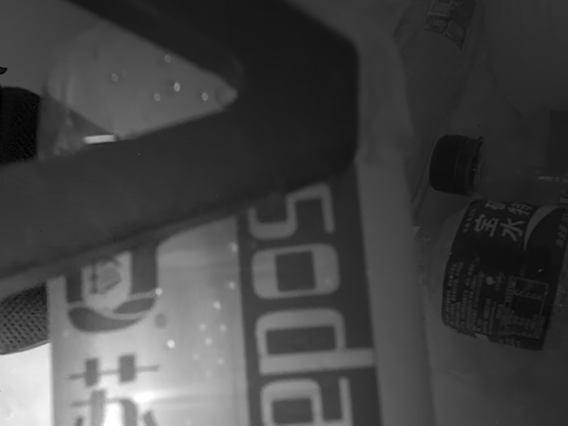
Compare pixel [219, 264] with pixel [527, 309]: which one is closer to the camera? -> Pixel [219, 264] is closest.
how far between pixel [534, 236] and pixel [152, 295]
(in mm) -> They're about 224 mm apart.
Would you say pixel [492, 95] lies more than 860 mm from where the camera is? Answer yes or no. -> No
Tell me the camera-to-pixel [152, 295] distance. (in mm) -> That's 67 mm.
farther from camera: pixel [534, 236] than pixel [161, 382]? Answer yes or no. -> Yes
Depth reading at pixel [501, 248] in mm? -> 254 mm.
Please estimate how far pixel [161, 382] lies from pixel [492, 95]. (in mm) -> It's about 365 mm.
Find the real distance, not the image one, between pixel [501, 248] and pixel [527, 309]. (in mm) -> About 27 mm apart.
